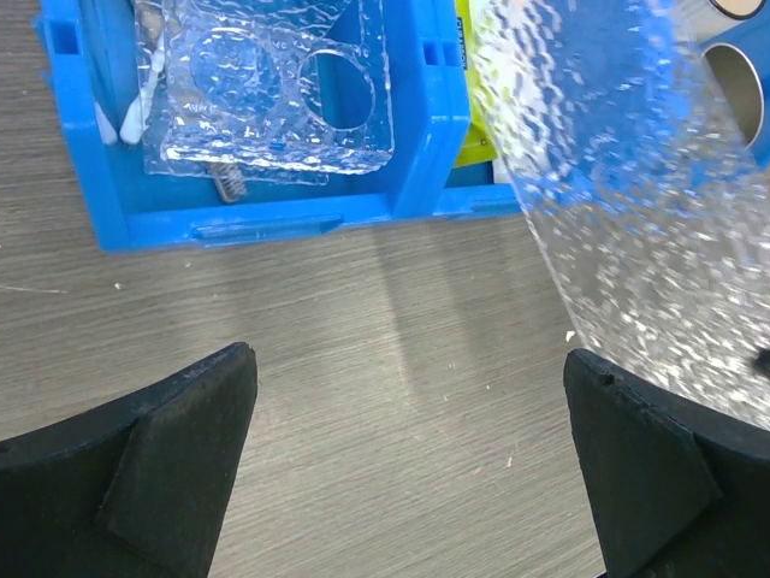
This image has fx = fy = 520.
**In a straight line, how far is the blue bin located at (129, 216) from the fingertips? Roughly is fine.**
The gap is 15 cm.

